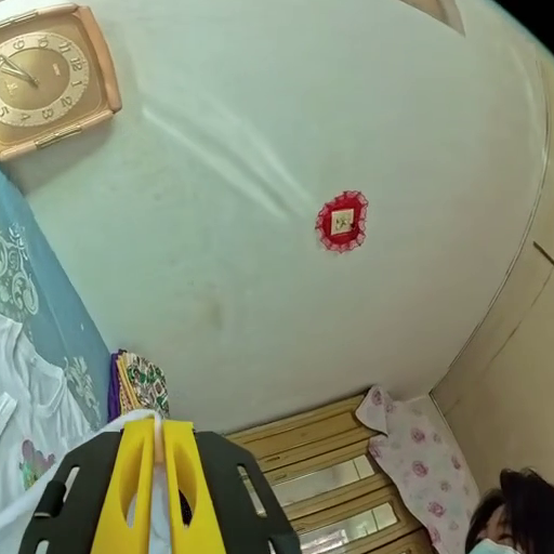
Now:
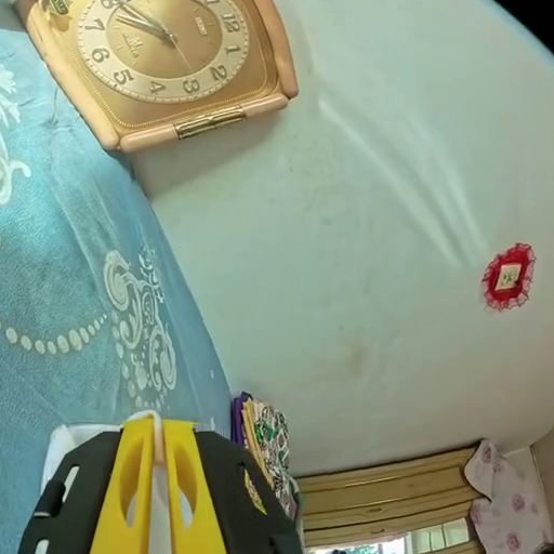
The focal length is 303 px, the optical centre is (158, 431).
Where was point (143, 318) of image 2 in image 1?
[8, 264]
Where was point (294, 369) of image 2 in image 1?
[161, 325]
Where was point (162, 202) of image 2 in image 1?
[34, 197]
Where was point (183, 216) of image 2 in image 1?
[48, 206]
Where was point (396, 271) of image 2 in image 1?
[227, 228]
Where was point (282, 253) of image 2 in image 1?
[128, 225]
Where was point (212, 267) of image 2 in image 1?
[75, 242]
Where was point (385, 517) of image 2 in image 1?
[285, 464]
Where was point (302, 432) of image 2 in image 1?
[187, 390]
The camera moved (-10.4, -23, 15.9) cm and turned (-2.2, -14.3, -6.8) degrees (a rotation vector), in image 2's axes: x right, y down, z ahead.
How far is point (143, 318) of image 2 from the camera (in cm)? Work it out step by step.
In image 1: (8, 264)
Lens distortion: too large to triangulate
Depth ≈ 39.1 cm
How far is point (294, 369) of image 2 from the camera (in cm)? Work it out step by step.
In image 1: (161, 325)
Lens distortion: too large to triangulate
Depth ≈ 91.9 cm
